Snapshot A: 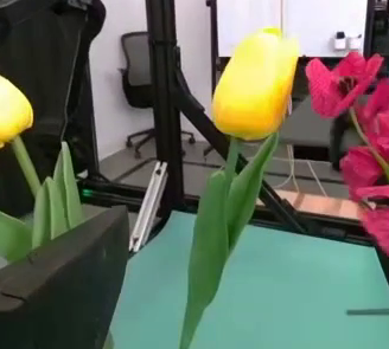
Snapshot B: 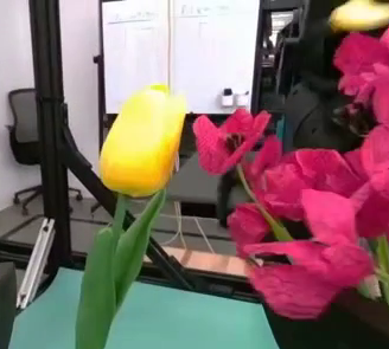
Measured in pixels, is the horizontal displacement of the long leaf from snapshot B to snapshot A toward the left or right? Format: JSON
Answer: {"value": "right"}
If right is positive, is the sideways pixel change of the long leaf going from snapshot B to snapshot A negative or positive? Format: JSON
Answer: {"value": "positive"}
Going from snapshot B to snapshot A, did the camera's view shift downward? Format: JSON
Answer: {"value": "yes"}
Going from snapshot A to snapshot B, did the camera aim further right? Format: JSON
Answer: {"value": "yes"}
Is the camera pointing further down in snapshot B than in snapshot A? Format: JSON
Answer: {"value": "no"}
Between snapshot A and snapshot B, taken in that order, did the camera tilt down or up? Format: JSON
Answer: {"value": "up"}
